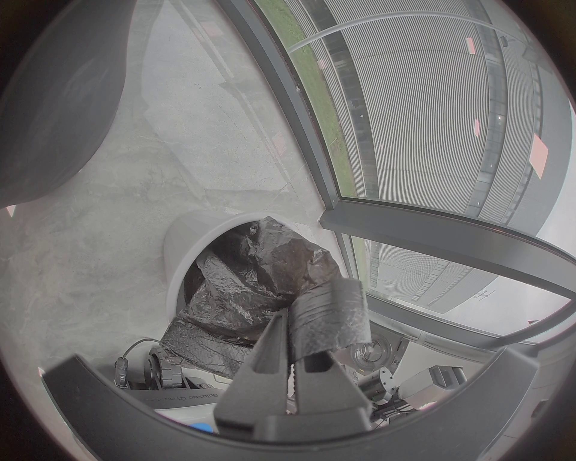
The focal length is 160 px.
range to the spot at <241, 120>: 34.8 cm.
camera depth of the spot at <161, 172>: 25.0 cm.
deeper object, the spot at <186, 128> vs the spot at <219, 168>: The spot at <219, 168>.
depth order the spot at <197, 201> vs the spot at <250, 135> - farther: The spot at <250, 135>.
